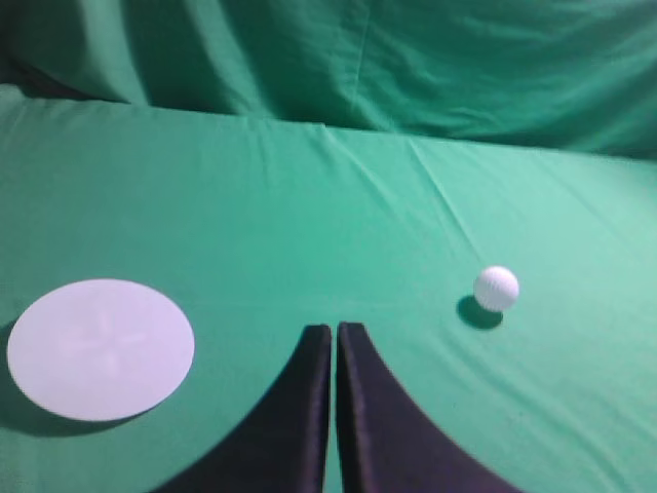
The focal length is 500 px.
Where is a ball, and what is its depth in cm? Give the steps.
Pixel: (496, 285)
Edge pixels: (496, 266), (496, 311)
Apparent size = 311 - 266 = 45 px
True size ≈ 4.1 cm
Distance from the camera = focal length * true size / apparent size = 500 * 4.1 / 45 = 45.6 cm
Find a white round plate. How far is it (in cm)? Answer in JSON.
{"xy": [101, 348], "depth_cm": 35.0}
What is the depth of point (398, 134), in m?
0.783
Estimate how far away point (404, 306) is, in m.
0.460
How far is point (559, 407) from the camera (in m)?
0.404
